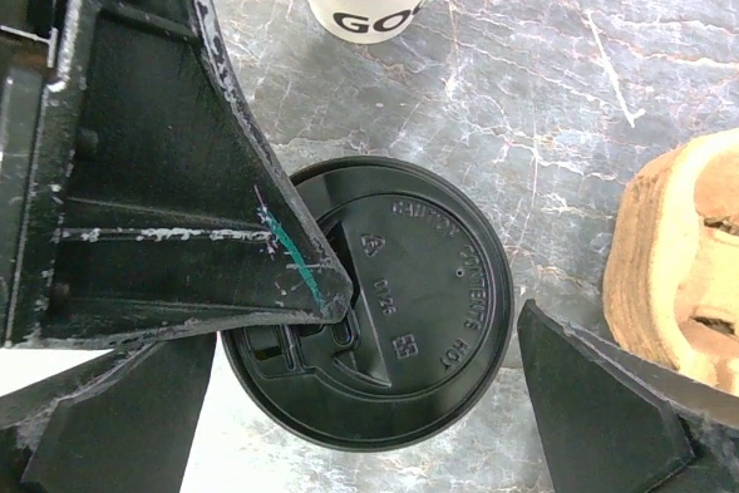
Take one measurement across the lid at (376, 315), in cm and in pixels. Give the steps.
Actual size ≈ 8.2 cm
Opposite edges: (319, 443), (438, 177)
Size in the image = √((438 - 319)² + (443 - 177)²) = 291 px
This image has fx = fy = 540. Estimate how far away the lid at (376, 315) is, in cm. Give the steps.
Depth = focal length · actual size / size in the image = 540 · 8.2 / 291 = 15.2 cm
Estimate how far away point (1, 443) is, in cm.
6.4
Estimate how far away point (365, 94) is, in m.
0.284
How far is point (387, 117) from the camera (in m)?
0.283
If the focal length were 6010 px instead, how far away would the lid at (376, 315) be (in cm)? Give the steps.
Depth = focal length · actual size / size in the image = 6010 · 8.2 / 291 = 169.4 cm
